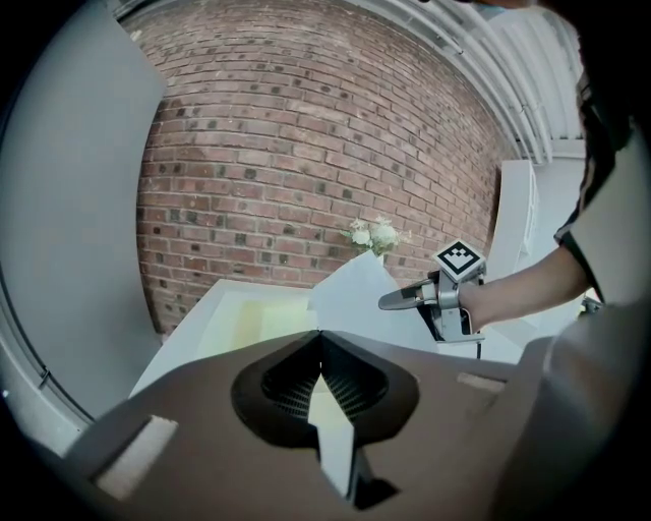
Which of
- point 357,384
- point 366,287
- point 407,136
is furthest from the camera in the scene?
point 407,136

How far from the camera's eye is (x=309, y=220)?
566 millimetres

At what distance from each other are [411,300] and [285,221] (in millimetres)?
475

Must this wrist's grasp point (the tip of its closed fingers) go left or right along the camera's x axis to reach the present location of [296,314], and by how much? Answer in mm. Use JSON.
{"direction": "left", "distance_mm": 88}

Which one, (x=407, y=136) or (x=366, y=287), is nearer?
(x=366, y=287)

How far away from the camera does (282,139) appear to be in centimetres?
45.6

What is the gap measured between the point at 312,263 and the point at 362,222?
251 mm

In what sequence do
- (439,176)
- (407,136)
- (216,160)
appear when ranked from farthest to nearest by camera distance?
(439,176), (407,136), (216,160)

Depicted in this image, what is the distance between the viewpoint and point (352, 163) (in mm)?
537

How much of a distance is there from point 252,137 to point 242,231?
0.341 metres

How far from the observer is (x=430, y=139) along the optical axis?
57.8cm

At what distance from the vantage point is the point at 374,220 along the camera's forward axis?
629 mm

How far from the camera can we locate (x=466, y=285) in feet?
0.576

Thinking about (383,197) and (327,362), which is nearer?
(327,362)

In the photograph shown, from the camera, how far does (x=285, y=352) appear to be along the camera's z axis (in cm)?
7.5

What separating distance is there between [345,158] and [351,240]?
32.9 cm

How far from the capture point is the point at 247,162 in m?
0.453

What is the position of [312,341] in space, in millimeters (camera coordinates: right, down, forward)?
(-7, 55, 96)

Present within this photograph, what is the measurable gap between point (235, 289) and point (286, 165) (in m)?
0.479

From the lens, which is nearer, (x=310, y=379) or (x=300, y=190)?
(x=310, y=379)

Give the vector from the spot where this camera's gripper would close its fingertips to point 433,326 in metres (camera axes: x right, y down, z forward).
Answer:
(0.170, 0.056, 0.096)

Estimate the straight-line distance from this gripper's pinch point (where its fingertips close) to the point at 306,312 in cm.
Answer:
37.1

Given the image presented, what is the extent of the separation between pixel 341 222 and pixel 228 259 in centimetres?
46.3

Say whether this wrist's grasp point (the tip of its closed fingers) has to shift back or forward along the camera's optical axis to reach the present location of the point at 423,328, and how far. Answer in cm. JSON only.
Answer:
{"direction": "forward", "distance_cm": 10.8}

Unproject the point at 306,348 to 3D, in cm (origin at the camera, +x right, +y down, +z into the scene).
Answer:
(-1.1, 5.7, 8.9)

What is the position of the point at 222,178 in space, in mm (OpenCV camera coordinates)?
(-356, -283, 447)

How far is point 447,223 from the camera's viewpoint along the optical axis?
0.746 meters
